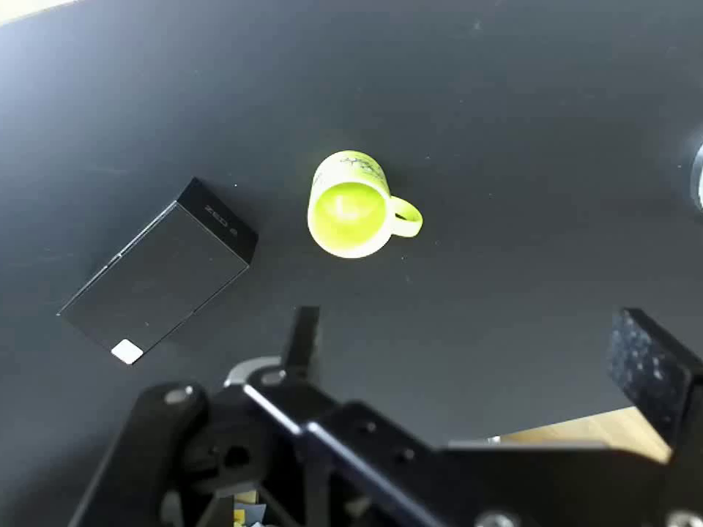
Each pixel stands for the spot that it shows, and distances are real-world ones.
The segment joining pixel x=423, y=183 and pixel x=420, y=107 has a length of 9 centimetres.
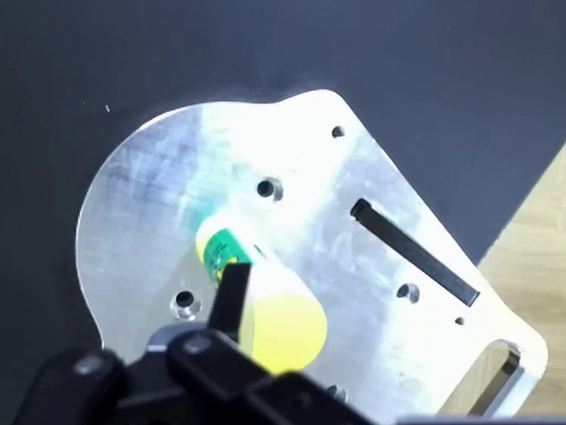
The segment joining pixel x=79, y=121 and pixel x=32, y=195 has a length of 4 centimetres.
